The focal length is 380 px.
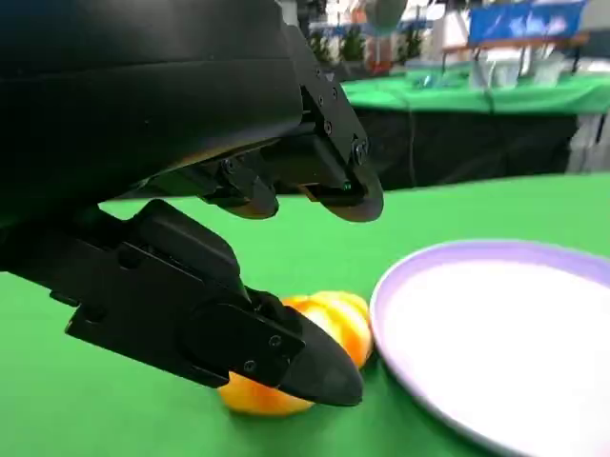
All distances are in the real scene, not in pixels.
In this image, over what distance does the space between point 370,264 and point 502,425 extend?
180mm

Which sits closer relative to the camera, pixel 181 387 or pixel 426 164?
pixel 181 387

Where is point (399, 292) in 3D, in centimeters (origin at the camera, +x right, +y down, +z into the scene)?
(6.6, 4.7, 27.9)

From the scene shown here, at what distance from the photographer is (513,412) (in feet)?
0.610

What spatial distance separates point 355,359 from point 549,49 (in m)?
0.976

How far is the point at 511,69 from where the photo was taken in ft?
2.678

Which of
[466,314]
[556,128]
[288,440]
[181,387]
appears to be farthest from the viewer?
[556,128]

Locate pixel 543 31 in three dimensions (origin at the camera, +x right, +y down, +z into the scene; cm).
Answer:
(51.6, -44.0, 81.9)

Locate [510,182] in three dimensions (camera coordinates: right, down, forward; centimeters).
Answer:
(27.9, -6.7, 52.0)

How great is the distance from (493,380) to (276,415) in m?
0.120

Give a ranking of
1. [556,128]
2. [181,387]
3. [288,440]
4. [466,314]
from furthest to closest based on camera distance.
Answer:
[556,128] → [466,314] → [181,387] → [288,440]

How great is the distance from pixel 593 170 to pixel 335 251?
81.0 centimetres

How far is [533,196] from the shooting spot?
462 mm

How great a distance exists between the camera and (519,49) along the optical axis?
2.823ft

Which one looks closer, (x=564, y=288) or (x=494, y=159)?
(x=564, y=288)

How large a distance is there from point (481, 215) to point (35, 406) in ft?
1.398

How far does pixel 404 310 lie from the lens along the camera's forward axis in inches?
10.49

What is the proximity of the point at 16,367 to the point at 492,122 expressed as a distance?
0.896 metres

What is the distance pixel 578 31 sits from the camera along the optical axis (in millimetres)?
832

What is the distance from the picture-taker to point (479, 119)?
2.707 feet

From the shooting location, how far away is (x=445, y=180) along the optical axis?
0.882 m

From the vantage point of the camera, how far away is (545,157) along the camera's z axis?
0.845 m

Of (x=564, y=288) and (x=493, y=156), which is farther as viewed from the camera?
(x=493, y=156)
